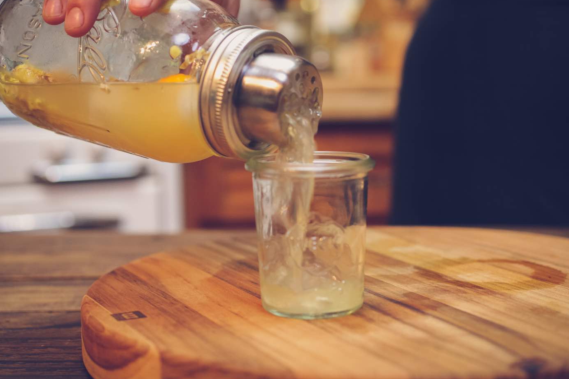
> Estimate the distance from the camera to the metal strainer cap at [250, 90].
The camera is 52.5 centimeters from the metal strainer cap at [250, 90].
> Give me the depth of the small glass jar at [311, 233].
Roughly 53.9 centimeters.
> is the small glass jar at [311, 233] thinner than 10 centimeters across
yes
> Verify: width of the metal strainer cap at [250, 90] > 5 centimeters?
yes
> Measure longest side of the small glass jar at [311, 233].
I make the small glass jar at [311, 233] about 8.7 centimeters.
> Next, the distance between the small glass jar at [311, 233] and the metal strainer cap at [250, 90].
Approximately 8.3 centimeters.
